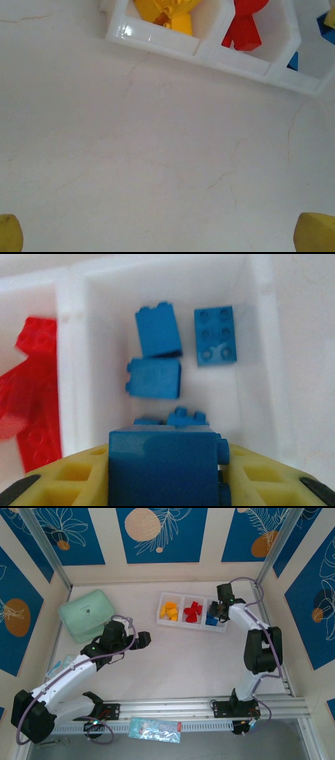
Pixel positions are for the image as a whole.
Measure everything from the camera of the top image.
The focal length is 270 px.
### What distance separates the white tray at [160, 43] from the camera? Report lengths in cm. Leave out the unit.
29.3

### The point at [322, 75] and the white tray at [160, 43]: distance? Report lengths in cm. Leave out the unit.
29.1

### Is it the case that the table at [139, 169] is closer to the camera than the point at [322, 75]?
yes

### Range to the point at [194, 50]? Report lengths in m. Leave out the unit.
0.316

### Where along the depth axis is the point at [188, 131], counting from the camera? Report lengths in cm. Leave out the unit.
32.7

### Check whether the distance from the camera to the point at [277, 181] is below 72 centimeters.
yes

